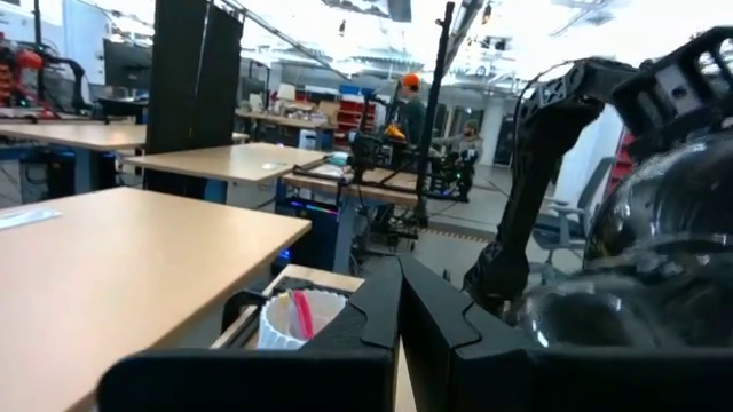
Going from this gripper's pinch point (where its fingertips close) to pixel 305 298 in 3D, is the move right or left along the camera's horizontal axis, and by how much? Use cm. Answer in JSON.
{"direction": "left", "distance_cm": 8.5}

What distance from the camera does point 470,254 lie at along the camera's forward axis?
11.202ft

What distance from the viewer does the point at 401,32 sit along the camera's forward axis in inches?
187.40

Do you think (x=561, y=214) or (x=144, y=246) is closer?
(x=144, y=246)

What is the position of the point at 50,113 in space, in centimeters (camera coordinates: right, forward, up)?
(-221.8, 255.9, 66.4)

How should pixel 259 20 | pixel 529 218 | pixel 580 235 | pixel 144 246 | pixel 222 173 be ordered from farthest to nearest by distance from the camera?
pixel 259 20, pixel 580 235, pixel 222 173, pixel 144 246, pixel 529 218

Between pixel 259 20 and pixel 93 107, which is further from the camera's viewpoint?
pixel 259 20

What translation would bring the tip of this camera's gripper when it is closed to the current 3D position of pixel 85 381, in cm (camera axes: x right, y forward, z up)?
(-34.9, 32.9, -18.8)

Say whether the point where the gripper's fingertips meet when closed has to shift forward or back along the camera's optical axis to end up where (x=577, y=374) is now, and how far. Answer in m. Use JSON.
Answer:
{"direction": "back", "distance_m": 0.074}

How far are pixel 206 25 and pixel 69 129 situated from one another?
1.028 m

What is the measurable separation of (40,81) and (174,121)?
159.0cm

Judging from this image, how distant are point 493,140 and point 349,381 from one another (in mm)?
5053

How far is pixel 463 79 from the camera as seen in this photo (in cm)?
479.6

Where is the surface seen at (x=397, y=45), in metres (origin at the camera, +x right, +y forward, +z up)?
(0.381, 4.818, 2.135)

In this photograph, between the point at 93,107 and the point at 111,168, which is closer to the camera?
the point at 111,168

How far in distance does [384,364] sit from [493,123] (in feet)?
16.687

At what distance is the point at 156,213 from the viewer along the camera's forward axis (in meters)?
1.059

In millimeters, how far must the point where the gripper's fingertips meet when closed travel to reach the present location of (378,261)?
2885

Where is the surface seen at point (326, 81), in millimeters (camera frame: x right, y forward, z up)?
(-566, 5020, 1723)

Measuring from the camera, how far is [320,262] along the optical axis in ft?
7.298

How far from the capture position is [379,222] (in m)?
3.219

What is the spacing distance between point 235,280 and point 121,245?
11.81 inches

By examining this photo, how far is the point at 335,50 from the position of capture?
4872 millimetres

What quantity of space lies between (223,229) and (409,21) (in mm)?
4491

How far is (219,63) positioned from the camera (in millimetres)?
2405

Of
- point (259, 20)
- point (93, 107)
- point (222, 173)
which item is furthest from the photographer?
point (259, 20)

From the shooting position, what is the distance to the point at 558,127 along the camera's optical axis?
49.4 centimetres
